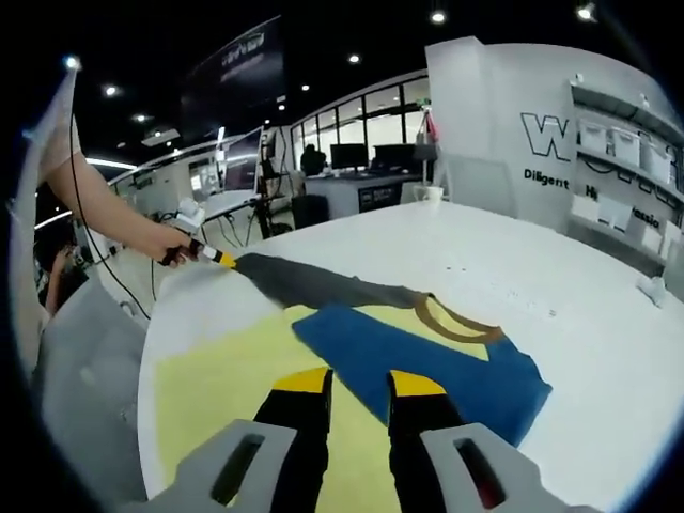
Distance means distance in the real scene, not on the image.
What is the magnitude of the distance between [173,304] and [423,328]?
488 mm

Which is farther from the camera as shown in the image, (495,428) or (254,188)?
(254,188)

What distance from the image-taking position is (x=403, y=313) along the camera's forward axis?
31.0cm

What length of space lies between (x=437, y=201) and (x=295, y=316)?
799 mm

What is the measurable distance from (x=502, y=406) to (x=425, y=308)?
0.587 feet

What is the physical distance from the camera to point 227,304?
0.36 meters

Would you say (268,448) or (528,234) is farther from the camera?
(528,234)

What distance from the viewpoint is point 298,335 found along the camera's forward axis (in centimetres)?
28.2

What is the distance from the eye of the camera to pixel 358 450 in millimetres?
149

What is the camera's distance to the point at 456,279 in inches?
15.20

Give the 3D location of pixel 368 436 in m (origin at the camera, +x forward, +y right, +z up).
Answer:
(0.161, 0.012, -0.151)

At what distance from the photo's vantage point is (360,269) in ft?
1.46

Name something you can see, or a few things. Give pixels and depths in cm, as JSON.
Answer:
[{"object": "brown neckline", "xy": [455, 321], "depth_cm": 28.6}, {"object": "yellow template sheet", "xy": [224, 375], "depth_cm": 22.0}]

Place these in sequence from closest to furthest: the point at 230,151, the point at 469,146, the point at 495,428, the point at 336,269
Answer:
the point at 495,428 < the point at 336,269 < the point at 230,151 < the point at 469,146

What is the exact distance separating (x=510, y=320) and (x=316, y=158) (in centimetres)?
425.5

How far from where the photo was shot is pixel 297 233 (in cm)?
68.5

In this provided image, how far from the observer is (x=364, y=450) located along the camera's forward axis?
148 millimetres

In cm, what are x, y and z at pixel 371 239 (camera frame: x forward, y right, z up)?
(59.1, 4.5, 7.3)
